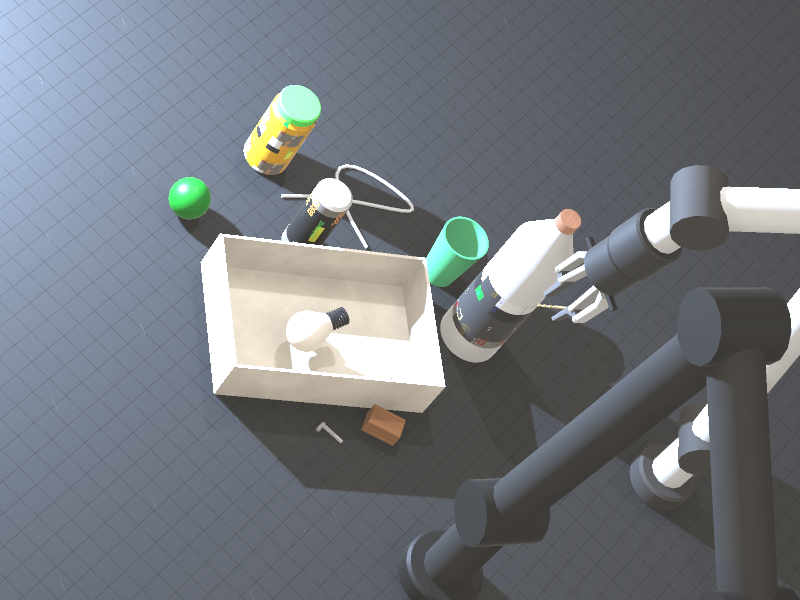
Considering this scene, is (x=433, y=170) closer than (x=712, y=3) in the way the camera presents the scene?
Yes

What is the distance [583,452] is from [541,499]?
129mm

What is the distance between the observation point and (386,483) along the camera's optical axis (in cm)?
327.7

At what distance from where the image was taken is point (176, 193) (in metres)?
3.322

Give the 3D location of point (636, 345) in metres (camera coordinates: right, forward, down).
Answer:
(0.340, 3.576, 0.065)

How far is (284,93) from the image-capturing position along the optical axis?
11.026ft

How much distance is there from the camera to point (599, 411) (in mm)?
2821

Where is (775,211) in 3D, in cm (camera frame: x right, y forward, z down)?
(43.8, 290.6, -10.3)

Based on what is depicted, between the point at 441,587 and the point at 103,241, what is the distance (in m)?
0.637

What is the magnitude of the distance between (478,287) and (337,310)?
196 mm

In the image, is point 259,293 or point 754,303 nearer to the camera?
point 754,303

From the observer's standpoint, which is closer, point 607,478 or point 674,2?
point 607,478

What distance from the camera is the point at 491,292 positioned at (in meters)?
3.322

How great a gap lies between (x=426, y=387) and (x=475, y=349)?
0.465 feet

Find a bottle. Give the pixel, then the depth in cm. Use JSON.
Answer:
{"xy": [509, 287], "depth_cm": 329.3}

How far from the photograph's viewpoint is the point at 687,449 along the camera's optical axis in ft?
10.915

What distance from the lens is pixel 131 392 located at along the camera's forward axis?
3.186 metres

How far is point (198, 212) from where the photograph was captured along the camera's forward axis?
3.329 meters
